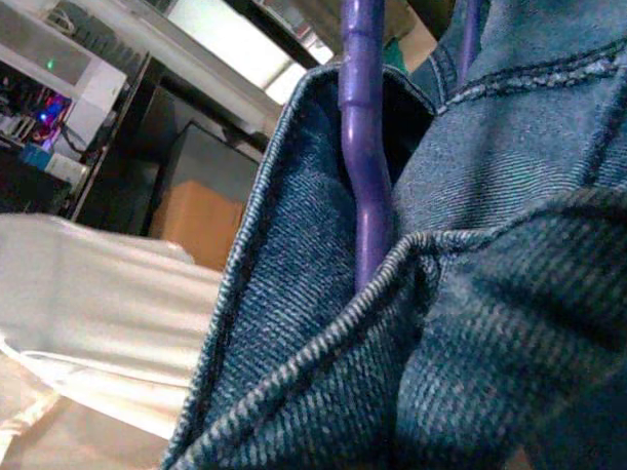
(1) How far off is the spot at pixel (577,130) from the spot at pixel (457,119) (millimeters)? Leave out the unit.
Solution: 24
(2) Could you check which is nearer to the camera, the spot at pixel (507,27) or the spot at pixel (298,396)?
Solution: spot at pixel (298,396)
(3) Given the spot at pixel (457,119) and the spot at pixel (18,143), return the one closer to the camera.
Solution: spot at pixel (457,119)
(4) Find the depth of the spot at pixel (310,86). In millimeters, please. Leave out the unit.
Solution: 79
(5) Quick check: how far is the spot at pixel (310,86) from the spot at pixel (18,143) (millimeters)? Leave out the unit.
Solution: 1502
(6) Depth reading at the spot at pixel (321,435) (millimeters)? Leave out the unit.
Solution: 63
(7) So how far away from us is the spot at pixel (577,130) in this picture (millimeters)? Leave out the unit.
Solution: 74
